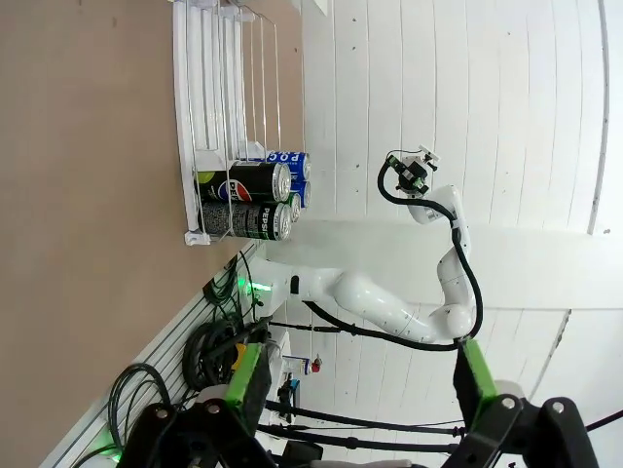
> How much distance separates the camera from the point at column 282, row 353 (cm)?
Approximately 128.7 centimeters.
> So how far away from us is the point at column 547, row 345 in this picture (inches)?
Maybe 77.6 inches.
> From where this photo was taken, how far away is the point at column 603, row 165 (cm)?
Looks like 152.6 centimeters.
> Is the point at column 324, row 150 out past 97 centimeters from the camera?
yes
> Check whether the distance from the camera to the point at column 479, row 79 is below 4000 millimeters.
yes
